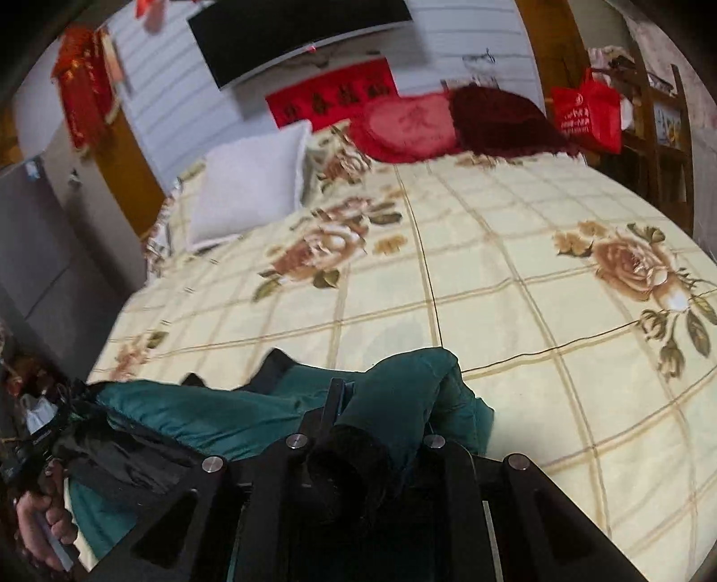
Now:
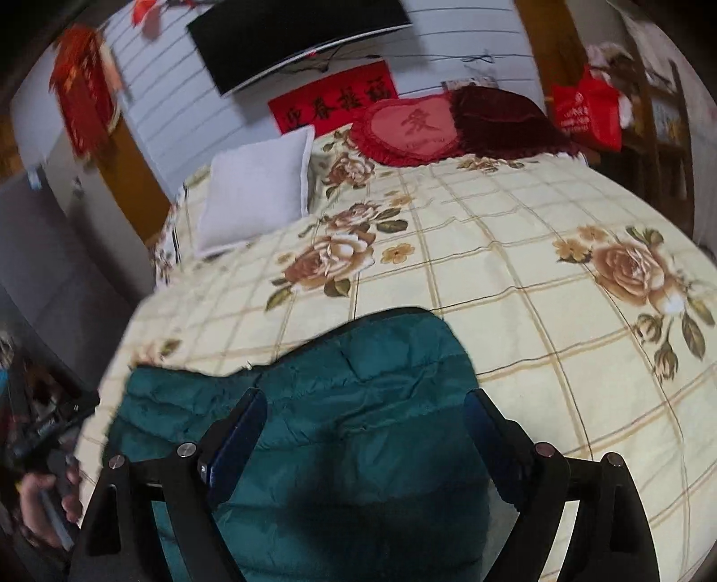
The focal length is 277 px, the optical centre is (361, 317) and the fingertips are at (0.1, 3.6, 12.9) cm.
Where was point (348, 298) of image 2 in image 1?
[337, 289]
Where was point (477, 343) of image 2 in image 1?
[472, 336]
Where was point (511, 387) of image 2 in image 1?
[509, 384]
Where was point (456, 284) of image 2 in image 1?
[450, 276]
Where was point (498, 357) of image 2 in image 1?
[494, 351]
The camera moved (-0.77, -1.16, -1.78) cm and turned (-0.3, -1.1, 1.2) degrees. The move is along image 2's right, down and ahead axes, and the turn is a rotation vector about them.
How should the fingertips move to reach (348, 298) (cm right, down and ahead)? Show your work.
Same point in image 1: (337, 289)
Lens distortion: small
With the camera's turn undone = (337, 289) rotated by (0.3, 1.1, -1.2) degrees = (342, 288)
Shift in y = 288 - 298 = -10 px
Pixels from centre = 288 - 317 = -29 px
Depth = (focal length * move down - pixels from centre * move ahead) / shift = (277 * (-1.16) - (-29) * (-1.78)) / (-10) = (-321.32 - 51.62) / (-10) = -372.94 / (-10) = 37.3 cm
Right of the camera = (x - centre x) * depth / focal length = (348 - 361) * 37.3 / 277 = -1.8 cm
Down from the camera = (y - centre y) * depth / focal length = (298 - 317) * 37.3 / 277 = -2.6 cm
Offset = (right, down, depth) - fingertips = (-1.8, -2.6, 37.3) - (0.1, 3.6, 12.9) = (-1.9, -6.2, 24.4) cm
Between the fingers? no
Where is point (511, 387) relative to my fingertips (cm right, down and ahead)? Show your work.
Same point in image 1: (509, 384)
Lens distortion: too large to triangulate
Depth by eye ~ 21.1 cm
Right of the camera ~ 13.1 cm
Down from the camera ~ 6.2 cm
Offset = (right, down, depth) - fingertips = (13.1, 6.2, 21.1) - (0.1, 3.6, 12.9) = (13.0, 2.6, 8.2) cm
Between the fingers? no
